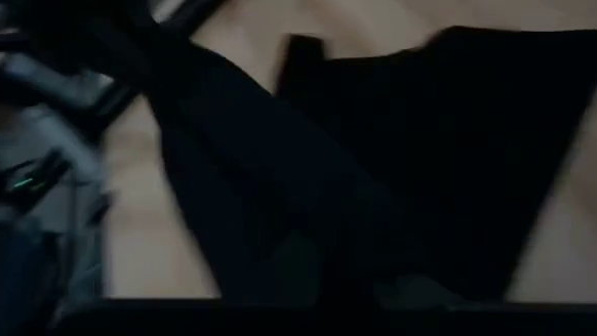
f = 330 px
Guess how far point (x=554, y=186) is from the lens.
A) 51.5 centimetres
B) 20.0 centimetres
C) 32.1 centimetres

B

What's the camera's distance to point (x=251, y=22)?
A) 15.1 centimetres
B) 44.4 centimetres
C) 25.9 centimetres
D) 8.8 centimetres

B

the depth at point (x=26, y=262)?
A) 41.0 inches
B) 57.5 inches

B

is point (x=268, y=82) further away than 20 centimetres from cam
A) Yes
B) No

A

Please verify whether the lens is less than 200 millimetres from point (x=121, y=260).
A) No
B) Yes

A

